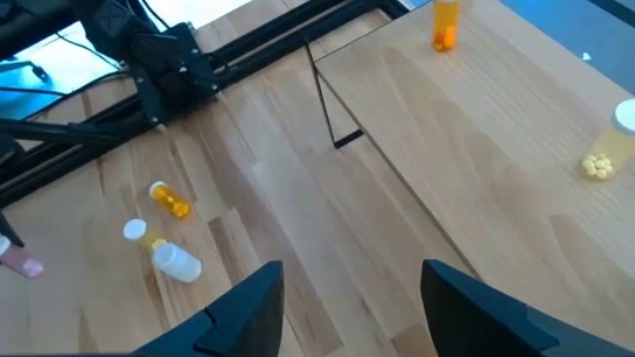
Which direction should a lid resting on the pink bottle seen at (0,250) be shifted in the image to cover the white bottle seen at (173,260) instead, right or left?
right
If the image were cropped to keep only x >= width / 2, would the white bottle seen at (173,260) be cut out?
yes
